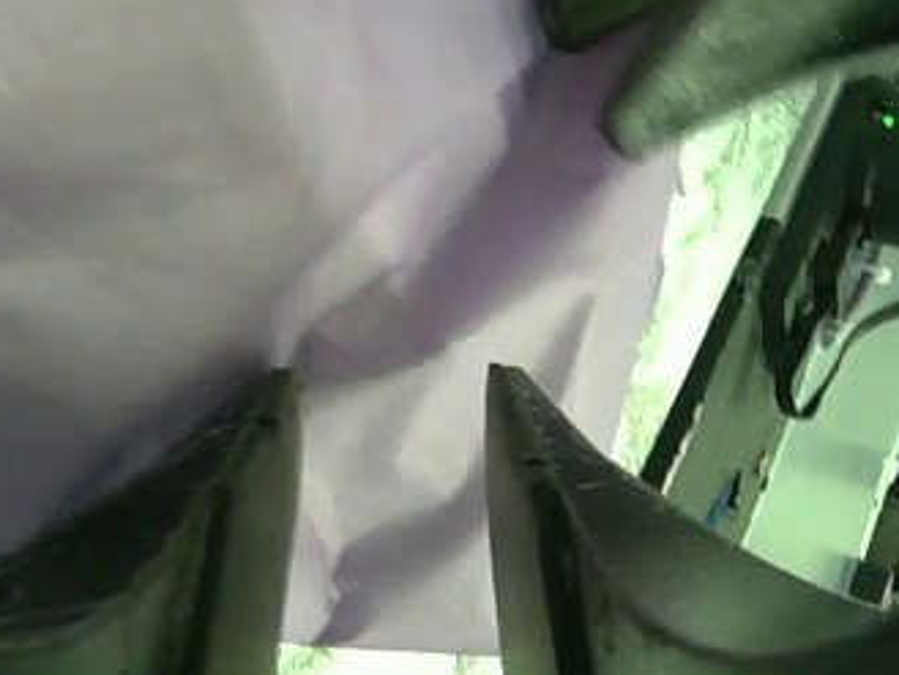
<question>What left-right shift would put the TCP in line with the thin lilac-purple paper at (25, 56)? (Unit: centimetres) No need to be exact.</question>
<answer>Left: 3 cm.</answer>
